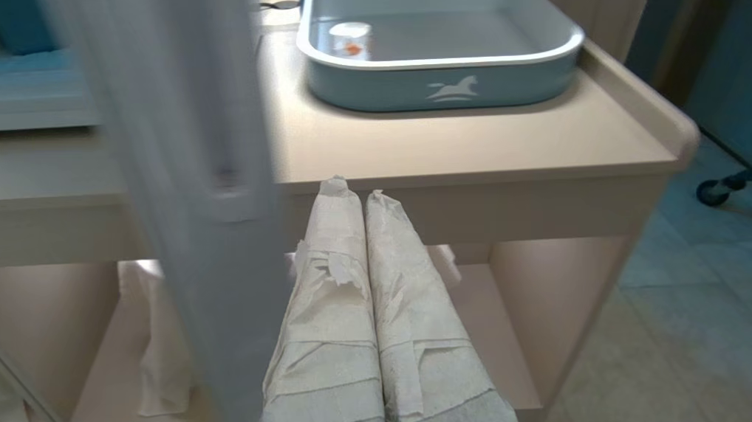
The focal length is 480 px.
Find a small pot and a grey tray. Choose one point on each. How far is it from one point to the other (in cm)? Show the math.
Small pot: pixel (351, 40), depth ≈ 58.7 cm
Grey tray: pixel (436, 62), depth ≈ 53.2 cm
Difference across the image ≈ 10.3 cm
Depth difference = 58.7 - 53.2 = 5.5 cm
Distance = √(difference across the image² + depth difference²) = √(10.3² + 5.5²) = 11.7 cm
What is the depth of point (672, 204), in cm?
170.4
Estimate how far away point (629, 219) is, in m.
0.524
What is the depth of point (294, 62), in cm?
68.6
